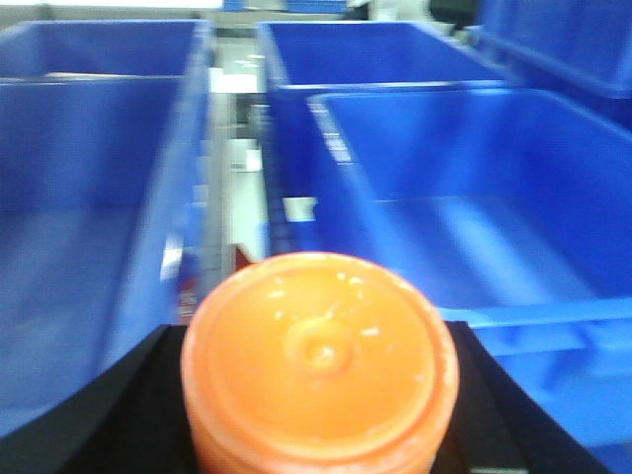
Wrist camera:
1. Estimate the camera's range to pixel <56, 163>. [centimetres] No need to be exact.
59 cm.
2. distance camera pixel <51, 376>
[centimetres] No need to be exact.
41 cm.
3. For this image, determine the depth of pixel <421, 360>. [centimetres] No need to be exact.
8 cm.
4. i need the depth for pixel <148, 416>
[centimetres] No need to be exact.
9 cm.
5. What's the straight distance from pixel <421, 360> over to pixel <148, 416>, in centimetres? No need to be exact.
5 cm.
